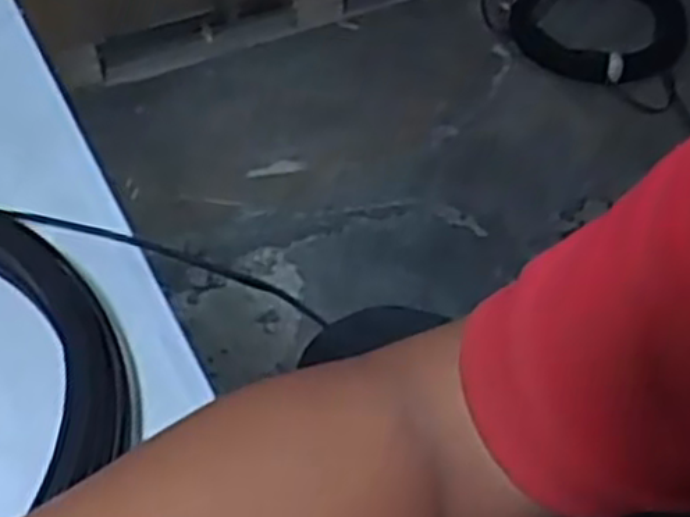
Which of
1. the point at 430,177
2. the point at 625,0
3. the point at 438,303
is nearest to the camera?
the point at 438,303

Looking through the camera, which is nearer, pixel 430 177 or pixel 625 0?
pixel 430 177

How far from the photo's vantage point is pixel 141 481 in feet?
1.145

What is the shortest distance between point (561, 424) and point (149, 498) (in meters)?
0.145

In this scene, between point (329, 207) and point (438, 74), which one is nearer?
point (329, 207)

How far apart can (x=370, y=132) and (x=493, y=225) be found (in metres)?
0.265

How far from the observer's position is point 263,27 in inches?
69.84

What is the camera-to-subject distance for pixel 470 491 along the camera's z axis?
393mm

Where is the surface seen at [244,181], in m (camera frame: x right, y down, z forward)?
(-0.151, -0.116, 1.541)

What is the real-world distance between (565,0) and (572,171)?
1.256ft

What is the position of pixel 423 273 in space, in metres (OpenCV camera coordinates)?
(0.110, 0.020, 1.429)

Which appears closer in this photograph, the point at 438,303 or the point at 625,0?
the point at 438,303

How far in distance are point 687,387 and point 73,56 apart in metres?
1.449

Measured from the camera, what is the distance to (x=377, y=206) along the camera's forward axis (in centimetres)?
151.4

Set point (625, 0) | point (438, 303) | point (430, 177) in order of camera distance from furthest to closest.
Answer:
point (625, 0)
point (430, 177)
point (438, 303)

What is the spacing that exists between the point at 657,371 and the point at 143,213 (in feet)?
3.918

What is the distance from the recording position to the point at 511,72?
168.5 cm

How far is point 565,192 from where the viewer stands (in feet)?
4.948

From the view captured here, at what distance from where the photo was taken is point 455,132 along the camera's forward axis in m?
1.611

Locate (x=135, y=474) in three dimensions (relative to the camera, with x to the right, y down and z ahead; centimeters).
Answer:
(-7.2, 7.5, 35.3)

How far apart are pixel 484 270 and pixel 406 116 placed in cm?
33.4

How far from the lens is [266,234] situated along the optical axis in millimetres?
1478

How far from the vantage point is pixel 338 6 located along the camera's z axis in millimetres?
1800
